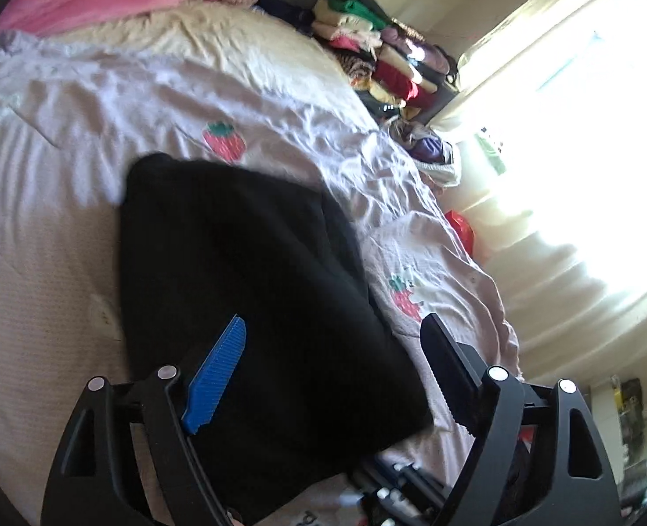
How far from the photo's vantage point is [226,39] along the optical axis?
1.684ft

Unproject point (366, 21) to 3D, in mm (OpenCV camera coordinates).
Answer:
(229, -1354, 1058)

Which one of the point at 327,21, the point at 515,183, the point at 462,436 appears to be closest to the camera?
the point at 462,436

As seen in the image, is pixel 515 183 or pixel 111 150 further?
pixel 515 183

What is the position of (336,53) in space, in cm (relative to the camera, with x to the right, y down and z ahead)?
(6.3, -112.1, 114.2)

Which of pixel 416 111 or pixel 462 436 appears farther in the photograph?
pixel 416 111

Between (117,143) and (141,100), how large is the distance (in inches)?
3.24

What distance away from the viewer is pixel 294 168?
1.044 ft

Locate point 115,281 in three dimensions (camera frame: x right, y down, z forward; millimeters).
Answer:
(-150, 15, 154)

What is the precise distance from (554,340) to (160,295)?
172.7cm

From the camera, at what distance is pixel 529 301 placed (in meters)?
1.216

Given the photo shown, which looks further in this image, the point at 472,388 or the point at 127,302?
the point at 127,302

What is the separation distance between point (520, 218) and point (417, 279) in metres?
1.376

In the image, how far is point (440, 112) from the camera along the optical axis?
58.39 inches

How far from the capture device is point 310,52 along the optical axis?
0.847 meters

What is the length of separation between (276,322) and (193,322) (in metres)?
0.057

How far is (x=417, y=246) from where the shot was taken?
0.419 meters

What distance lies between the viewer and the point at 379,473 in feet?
0.499

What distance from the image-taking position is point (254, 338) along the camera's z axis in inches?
6.86

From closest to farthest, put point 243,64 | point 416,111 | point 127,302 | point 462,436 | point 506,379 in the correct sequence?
point 506,379
point 127,302
point 462,436
point 243,64
point 416,111

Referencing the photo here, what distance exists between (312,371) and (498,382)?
133mm

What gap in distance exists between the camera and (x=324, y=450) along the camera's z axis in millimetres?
160

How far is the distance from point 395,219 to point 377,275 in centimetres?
11.0
